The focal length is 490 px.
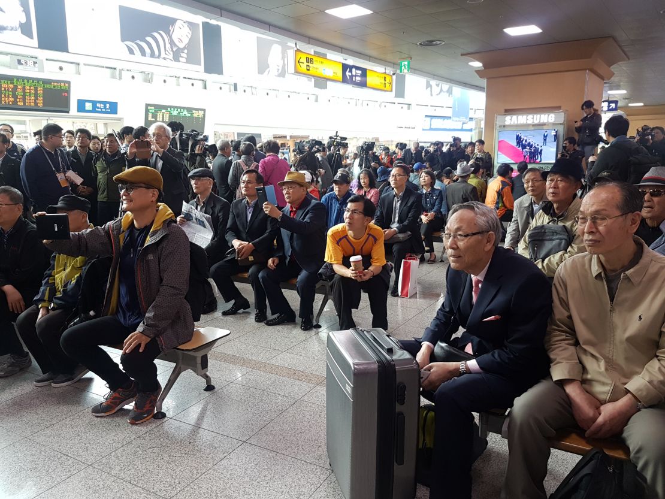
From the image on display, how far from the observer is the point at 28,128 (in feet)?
39.8

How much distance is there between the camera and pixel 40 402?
319 centimetres

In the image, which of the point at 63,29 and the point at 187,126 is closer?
the point at 63,29

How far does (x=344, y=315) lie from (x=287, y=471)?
1.82 m

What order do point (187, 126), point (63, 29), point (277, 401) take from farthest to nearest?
point (187, 126) → point (63, 29) → point (277, 401)

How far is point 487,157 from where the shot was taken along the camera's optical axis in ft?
35.1

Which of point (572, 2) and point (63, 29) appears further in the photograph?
point (63, 29)

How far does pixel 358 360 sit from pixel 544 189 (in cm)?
299

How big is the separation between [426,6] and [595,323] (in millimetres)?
7306

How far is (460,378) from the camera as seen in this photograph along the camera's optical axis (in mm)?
2111

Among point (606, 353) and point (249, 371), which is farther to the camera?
point (249, 371)

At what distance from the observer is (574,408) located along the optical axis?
1.97m

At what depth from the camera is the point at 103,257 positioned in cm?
318

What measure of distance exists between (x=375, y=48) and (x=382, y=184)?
5361 millimetres

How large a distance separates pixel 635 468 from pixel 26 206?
7.37 metres

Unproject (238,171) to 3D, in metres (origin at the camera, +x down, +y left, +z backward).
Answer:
(-1.12, 1.34, -6.98)

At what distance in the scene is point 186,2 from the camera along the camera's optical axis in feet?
24.4

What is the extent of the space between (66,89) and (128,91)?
2.13 m

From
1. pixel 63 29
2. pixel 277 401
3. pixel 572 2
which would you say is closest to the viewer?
pixel 277 401

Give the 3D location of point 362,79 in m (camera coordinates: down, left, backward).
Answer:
(-4.37, -0.78, -12.56)

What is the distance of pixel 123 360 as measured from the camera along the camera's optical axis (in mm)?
2809

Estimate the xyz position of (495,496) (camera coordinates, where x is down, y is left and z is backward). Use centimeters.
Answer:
(113, -74, -223)

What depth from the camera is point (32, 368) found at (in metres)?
3.72
